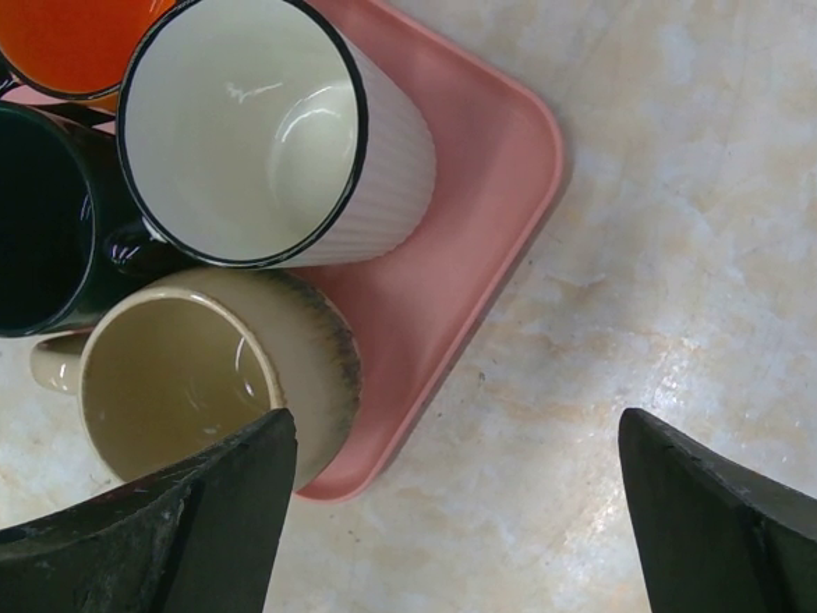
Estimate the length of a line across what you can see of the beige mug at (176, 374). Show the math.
Physical size ≈ 13.5 cm
Opposite edges: (30, 367), (360, 383)
Size in the image = √((360 − 30)² + (383 − 367)²) = 330 px
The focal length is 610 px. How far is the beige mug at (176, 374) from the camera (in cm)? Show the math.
Distance from the camera = focal length × physical size / size in the image = 610 × 13.5 / 330 = 25.0 cm
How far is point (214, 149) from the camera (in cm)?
23.4
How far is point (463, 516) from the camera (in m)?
0.299
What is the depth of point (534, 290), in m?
0.278
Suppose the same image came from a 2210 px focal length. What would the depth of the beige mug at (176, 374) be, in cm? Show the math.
Distance from the camera = focal length × physical size / size in the image = 2210 × 13.5 / 330 = 90.4 cm
